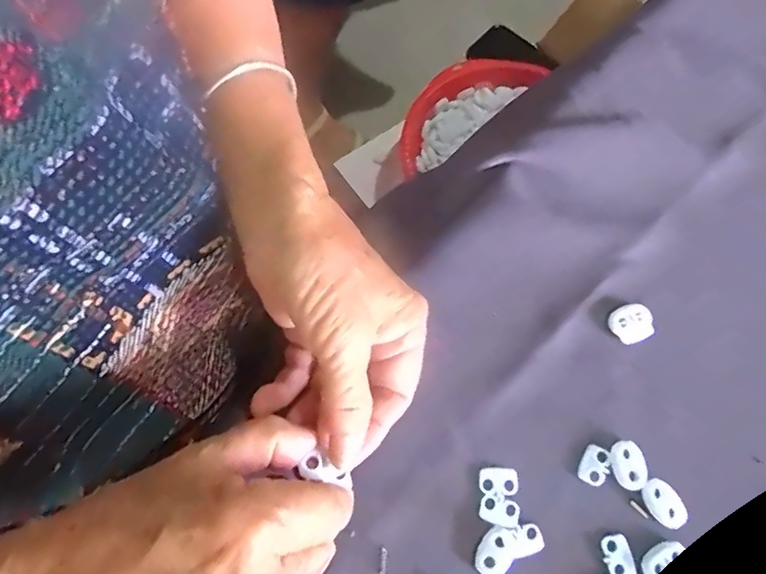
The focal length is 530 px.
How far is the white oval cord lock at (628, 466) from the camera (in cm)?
25.8
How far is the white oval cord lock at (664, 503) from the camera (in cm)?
25.2
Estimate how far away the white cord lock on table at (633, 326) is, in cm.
28.0
